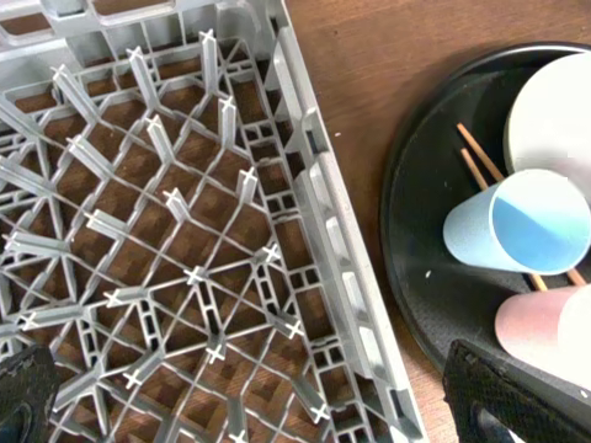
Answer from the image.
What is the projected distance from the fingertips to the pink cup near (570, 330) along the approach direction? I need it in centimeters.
~14.4 cm
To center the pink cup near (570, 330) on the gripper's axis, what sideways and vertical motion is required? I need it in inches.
right by 8.7 in and down by 4.6 in
